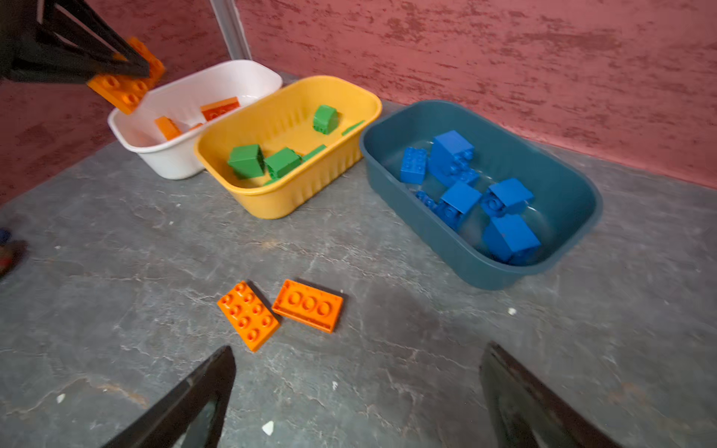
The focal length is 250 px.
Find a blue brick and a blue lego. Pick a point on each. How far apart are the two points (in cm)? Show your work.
Blue brick: pixel (414, 156), depth ≈ 35.7 cm
Blue lego: pixel (506, 198), depth ≈ 28.9 cm
Offset in the image plane ≈ 10.8 cm
Depth offset = 35.7 - 28.9 = 6.8 cm
Total distance = sqrt(offset in the image plane^2 + depth offset^2) = sqrt(10.8^2 + 6.8^2) = 12.8 cm
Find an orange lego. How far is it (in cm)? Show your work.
Pixel: (304, 304)
Edge pixels: (278, 295), (338, 316)
Size in pixels = sqrt((338 - 278)^2 + (316 - 295)^2) = 64 px
Physical size ≈ 6.6 cm
Distance from the camera = focal length * physical size / size in pixels = 250 * 6.6 / 64 = 25.8 cm
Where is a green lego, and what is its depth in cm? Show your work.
Pixel: (325, 117)
Edge pixels: (321, 132), (330, 107)
Size in pixels = sqrt((330 - 321)^2 + (132 - 107)^2) = 27 px
Physical size ≈ 4.2 cm
Distance from the camera = focal length * physical size / size in pixels = 250 * 4.2 / 27 = 38.9 cm
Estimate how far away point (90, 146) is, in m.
0.47
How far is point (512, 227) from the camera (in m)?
0.27
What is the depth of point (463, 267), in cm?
24.5
